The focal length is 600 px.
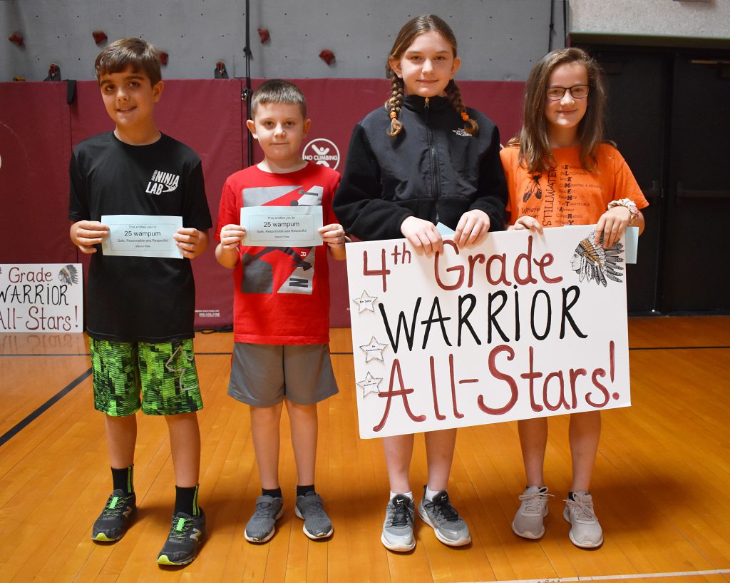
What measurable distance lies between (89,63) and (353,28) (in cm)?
201

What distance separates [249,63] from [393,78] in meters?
3.21

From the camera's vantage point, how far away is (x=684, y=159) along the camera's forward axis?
16.3 feet

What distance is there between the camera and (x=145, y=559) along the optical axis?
5.54 feet

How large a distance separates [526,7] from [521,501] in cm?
398

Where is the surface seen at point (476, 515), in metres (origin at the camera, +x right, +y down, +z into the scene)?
(0.35, 0.71, 1.91)

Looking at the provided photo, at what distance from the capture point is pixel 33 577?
1609mm

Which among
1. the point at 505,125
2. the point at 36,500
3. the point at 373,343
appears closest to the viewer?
the point at 373,343

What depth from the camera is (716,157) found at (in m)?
5.00

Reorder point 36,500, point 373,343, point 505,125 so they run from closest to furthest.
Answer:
point 373,343 < point 36,500 < point 505,125

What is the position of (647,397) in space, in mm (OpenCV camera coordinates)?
(1427, 536, 3033)

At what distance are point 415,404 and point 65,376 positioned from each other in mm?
2561

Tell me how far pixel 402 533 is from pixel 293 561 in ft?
1.03

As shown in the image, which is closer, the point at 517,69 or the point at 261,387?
the point at 261,387

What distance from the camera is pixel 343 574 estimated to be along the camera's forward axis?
1.62m

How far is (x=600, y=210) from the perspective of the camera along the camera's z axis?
5.62 ft

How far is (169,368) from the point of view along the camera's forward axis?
5.62ft

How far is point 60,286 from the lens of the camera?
4.52 metres

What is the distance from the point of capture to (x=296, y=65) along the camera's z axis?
4.59 m

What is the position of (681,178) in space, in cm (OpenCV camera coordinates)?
(263, -94, 499)

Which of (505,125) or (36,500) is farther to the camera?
(505,125)

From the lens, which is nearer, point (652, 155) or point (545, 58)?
point (545, 58)

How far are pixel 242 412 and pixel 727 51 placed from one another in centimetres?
483
